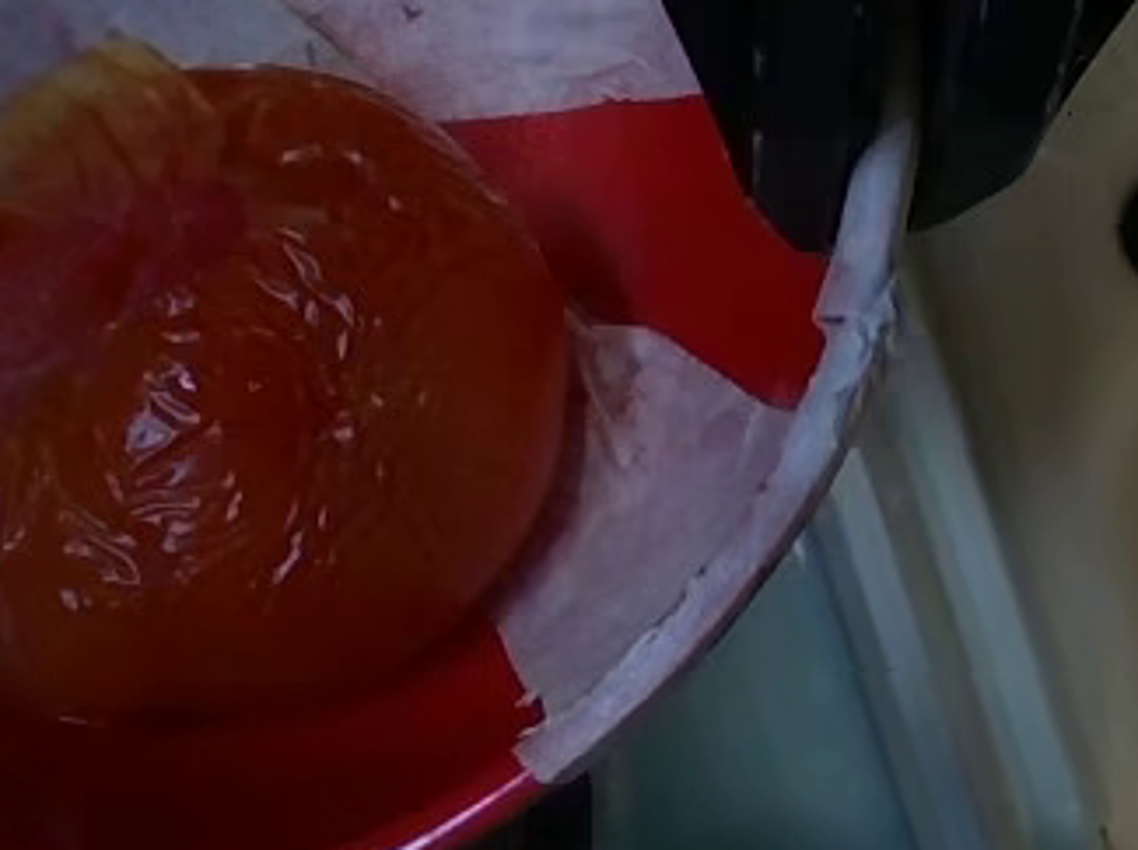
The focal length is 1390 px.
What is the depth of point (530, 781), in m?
0.10
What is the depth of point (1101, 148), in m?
0.68
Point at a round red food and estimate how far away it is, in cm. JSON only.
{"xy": [208, 390], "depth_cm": 11.7}
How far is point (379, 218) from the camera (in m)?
0.13
